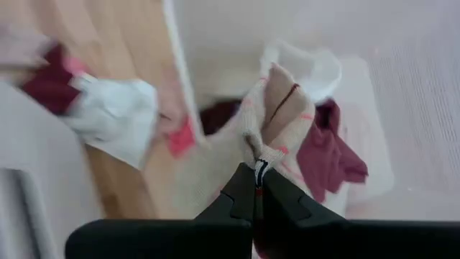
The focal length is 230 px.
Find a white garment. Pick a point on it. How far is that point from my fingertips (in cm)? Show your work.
Where the fingertips would meet: at (253, 172), depth ≈ 11.0 cm
White garment: at (113, 108), depth ≈ 35.7 cm
Ahead = object depth − fingertip depth = 35.7 − 11.0 = 24.7 cm
Right of the fingertips ≈ -19.3 cm
Down from the fingertips ≈ -5.4 cm
Straight-line distance = √(ahead² + right² + down²) = √(24.7² + (-19.3)² + (-5.4)²) = 31.8 cm
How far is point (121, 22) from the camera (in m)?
0.41
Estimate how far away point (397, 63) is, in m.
0.37
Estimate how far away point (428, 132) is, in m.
0.35
